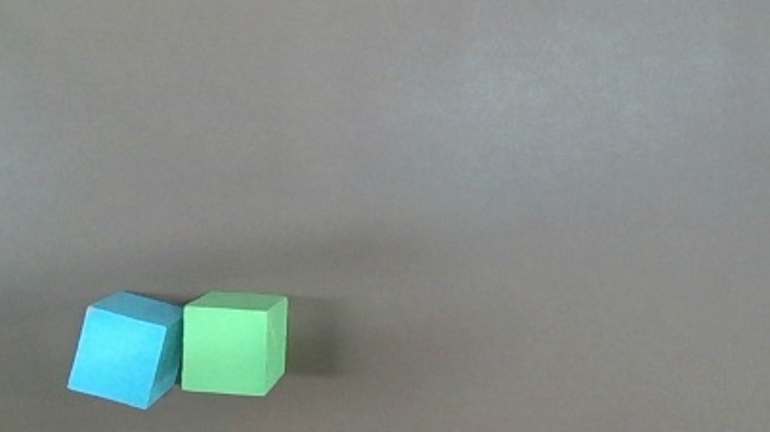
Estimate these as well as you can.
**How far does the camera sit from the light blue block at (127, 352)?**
Looks like 52 cm.

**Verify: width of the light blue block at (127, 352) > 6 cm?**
Yes.

